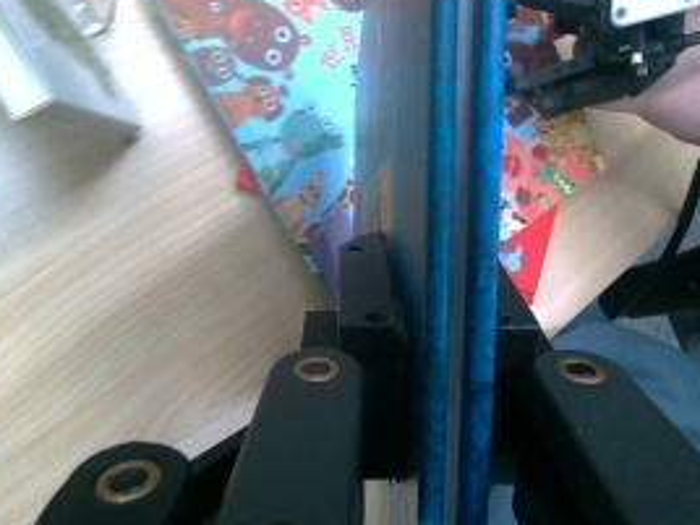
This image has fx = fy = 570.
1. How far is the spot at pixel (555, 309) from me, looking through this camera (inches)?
About 18.4 in.
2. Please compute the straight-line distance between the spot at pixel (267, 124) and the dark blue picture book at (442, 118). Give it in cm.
About 29.3 cm.
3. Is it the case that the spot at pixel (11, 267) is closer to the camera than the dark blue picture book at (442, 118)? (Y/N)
N.
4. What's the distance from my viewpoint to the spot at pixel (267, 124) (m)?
About 0.348 m.
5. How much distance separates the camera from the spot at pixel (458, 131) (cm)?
About 7.0 cm.
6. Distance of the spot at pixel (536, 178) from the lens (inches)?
About 17.1 in.
